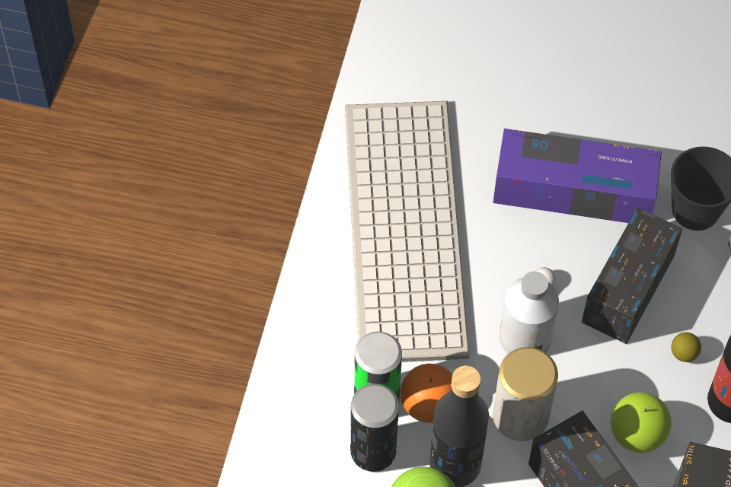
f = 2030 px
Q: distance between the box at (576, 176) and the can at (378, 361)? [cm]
38 cm

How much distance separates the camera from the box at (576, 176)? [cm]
246 cm

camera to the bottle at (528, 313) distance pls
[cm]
232 cm

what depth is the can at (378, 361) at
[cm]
226 cm

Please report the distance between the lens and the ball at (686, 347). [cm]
238 cm

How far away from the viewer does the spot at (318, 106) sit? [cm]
336 cm

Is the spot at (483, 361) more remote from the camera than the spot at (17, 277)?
no

